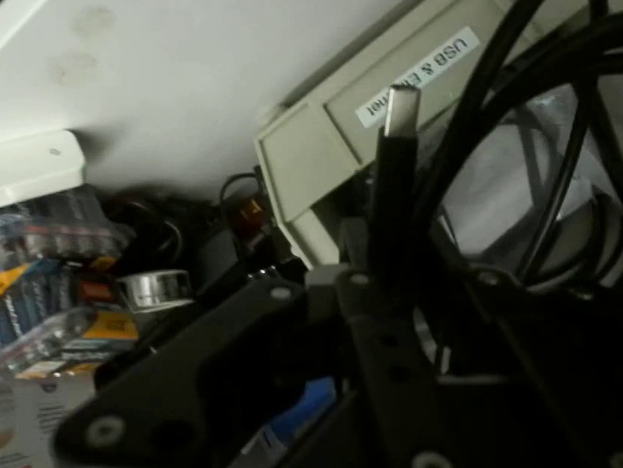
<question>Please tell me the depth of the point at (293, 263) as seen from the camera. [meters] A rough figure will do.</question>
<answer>It's 0.38 meters away.</answer>
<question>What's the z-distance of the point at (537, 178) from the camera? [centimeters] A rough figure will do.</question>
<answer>The point at (537, 178) sits about 41 centimeters away.</answer>
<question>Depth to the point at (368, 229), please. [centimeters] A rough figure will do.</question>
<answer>Around 16 centimeters.</answer>
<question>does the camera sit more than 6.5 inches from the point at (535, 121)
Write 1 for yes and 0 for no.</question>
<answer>1</answer>
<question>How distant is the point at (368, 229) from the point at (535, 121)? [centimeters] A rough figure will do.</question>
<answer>Looks like 29 centimeters.</answer>
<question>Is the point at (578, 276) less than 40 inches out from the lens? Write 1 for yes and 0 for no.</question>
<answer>1</answer>
